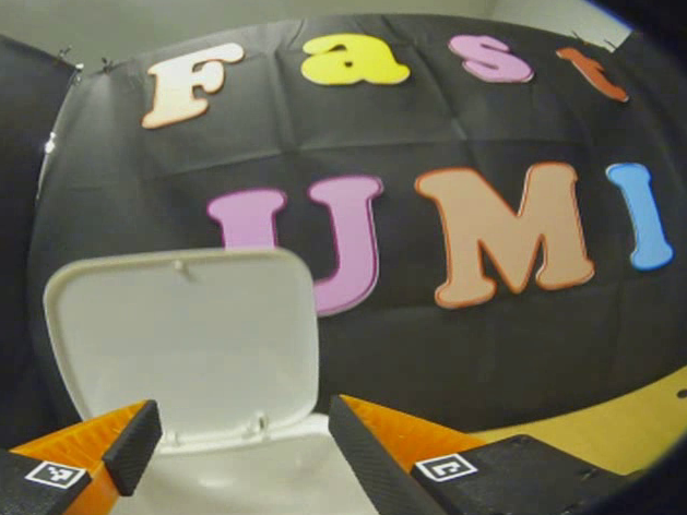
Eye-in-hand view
the spot at pixel (73, 141) distance from viewpoint (centimeters) = 62.4
the spot at pixel (393, 50) behind the spot at pixel (494, 206) (depth) (centimeters) = 9.1
measured distance the spot at pixel (494, 206) to the lid at (187, 342) (centimeters) = 53.8
camera-to-lid at (187, 342) distance (centimeters) = 20.9
estimated depth of the spot at pixel (355, 154) (centimeters) = 59.5
viewer distance to the spot at pixel (256, 411) (centimeters) = 23.9
farther from lens, the spot at pixel (262, 381) or the spot at pixel (397, 405) = spot at pixel (397, 405)
est. distance the spot at pixel (73, 141) to the spot at pixel (256, 411) (centimeters) = 86.0
